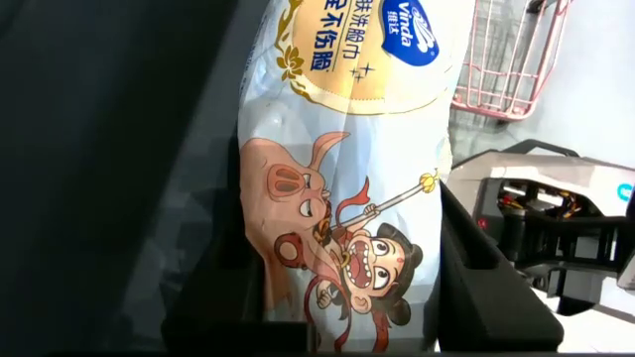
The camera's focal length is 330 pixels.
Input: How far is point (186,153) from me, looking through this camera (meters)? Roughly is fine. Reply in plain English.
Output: Relative to the camera, point (186,153) sits at a depth of 0.21 meters.
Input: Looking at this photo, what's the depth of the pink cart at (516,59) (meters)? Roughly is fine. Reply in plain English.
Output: Along the camera's viewing axis, the pink cart at (516,59) is 1.14 meters out.
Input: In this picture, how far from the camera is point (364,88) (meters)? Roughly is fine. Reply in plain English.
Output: From the viewpoint of this photo, point (364,88) is 0.08 meters away.
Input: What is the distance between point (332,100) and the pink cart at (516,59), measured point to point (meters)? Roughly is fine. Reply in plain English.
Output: The segment joining point (332,100) and the pink cart at (516,59) has a length of 1.33 meters.
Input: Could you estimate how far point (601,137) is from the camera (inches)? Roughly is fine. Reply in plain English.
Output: Point (601,137) is at a depth of 42 inches.
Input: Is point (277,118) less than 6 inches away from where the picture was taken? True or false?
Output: true
